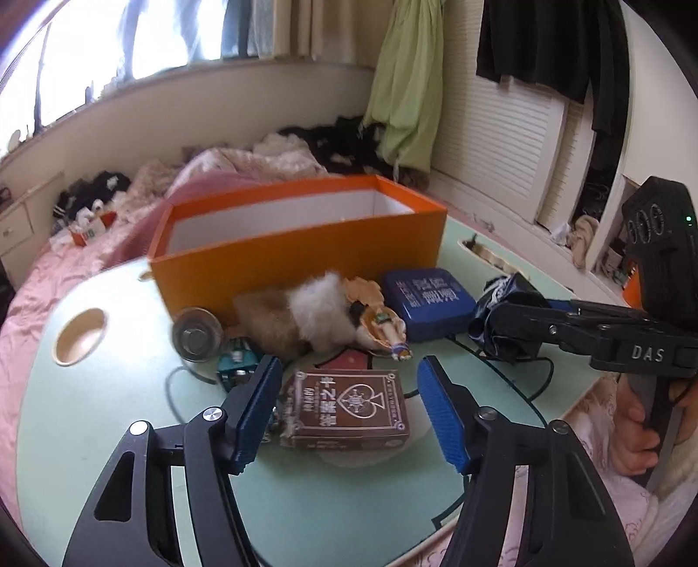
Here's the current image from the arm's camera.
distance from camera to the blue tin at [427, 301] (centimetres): 19
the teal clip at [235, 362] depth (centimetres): 14
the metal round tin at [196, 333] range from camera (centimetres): 15
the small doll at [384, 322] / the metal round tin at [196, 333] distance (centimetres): 12
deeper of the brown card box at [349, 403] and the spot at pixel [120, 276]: spot at pixel [120, 276]
